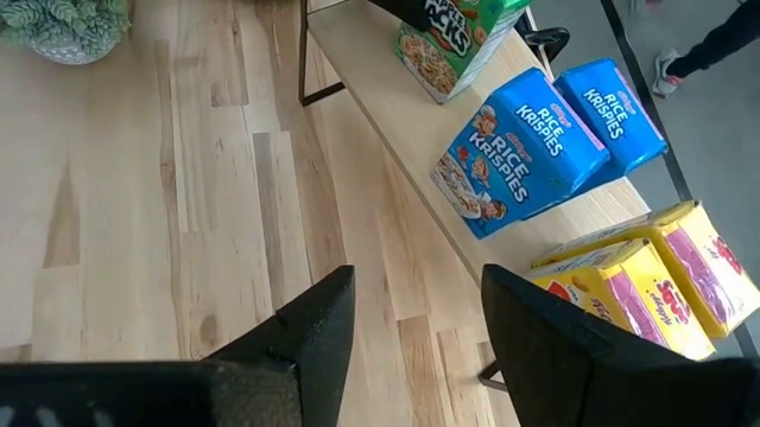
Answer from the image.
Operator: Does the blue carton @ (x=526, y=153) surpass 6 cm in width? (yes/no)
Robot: Yes
